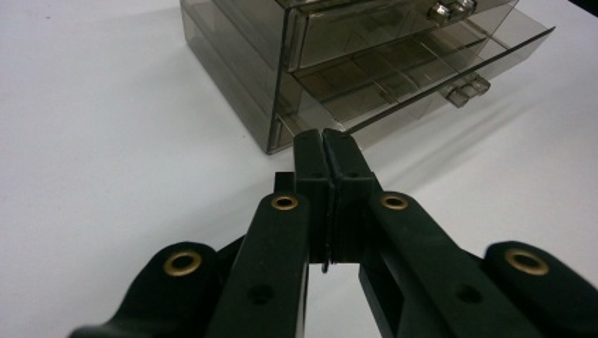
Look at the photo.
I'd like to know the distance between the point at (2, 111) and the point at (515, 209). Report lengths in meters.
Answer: About 0.357 m, straight-line.
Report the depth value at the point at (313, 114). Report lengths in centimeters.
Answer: I'd say 15.6 cm.
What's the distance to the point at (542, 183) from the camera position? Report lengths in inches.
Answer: I'd estimate 9.4 in.
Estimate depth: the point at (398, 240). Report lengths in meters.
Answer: 0.064 m.
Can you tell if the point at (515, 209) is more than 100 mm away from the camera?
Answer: Yes.
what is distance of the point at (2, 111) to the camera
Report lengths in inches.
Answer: 7.8 in from the camera.
